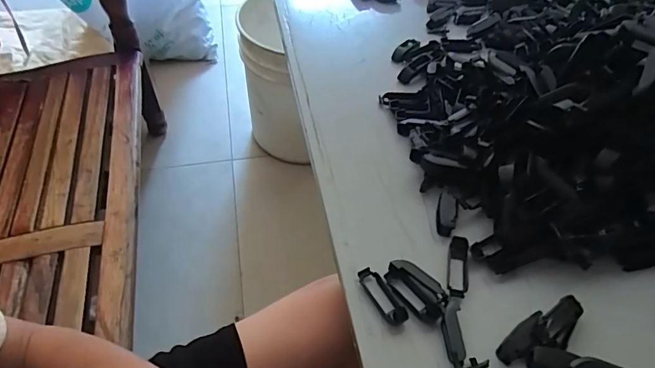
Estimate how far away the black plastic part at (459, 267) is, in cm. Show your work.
Endpoints: (458, 236), (457, 297)
Actual size ≈ 5.3 cm
Apparent size = √((458 − 457)² + (297 − 236)²) = 61 px
Focal length ≈ 460 px
Depth = focal length × actual size / apparent size = 460 × 5.3 / 61 = 40.0 cm
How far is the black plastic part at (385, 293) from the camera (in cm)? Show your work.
Endpoints: (361, 270), (402, 323)
Actual size ≈ 5.5 cm
Apparent size = √((402 − 361)² + (323 − 270)²) = 67 px
Depth = focal length × actual size / apparent size = 460 × 5.5 / 67 = 37.8 cm
